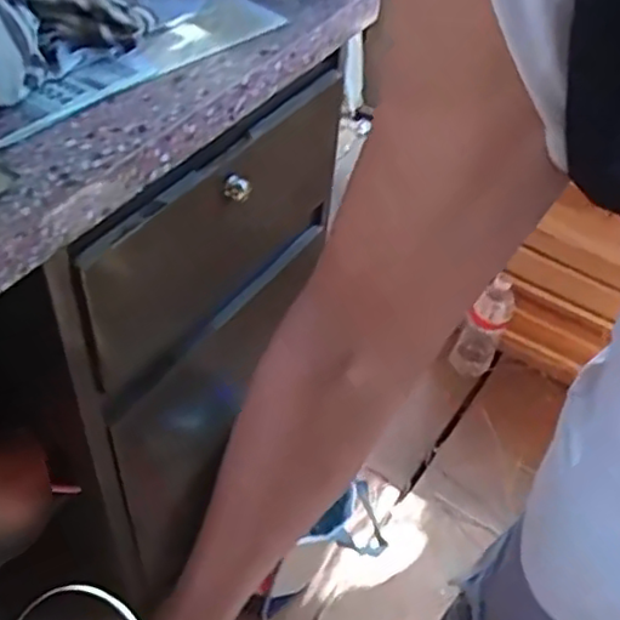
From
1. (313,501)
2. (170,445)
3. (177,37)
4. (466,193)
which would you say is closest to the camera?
(466,193)

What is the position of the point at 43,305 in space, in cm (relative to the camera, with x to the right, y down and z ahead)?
(-31.7, -0.6, 84.5)

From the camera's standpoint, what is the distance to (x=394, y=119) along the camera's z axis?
0.943ft

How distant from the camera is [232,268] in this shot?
890 millimetres

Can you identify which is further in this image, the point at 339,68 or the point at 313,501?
the point at 339,68

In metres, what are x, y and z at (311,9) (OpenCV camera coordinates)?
(0.000, -0.323, 0.809)

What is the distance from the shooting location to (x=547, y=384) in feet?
4.99

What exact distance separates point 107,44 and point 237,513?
503 mm

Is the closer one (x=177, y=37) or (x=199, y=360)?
(x=177, y=37)

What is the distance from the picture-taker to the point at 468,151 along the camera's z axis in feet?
0.85

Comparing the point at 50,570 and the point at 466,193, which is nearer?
the point at 466,193

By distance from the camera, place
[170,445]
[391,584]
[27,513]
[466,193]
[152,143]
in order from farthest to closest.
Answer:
[391,584] → [170,445] → [27,513] → [152,143] → [466,193]

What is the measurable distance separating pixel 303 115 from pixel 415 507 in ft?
2.61

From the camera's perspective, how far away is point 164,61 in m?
0.71

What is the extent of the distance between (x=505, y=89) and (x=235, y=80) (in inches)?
20.16

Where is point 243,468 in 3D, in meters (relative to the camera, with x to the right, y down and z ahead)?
(-0.038, 0.091, 0.412)

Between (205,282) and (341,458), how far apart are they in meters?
0.47

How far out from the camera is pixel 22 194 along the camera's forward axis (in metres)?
0.55

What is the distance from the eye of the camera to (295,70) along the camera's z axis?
0.79m

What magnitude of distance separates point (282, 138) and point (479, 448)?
32.87 inches

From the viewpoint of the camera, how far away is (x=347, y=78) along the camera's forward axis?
3.121 ft

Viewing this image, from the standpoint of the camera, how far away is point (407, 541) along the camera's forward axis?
134.5 cm

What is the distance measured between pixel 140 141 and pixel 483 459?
105.2cm
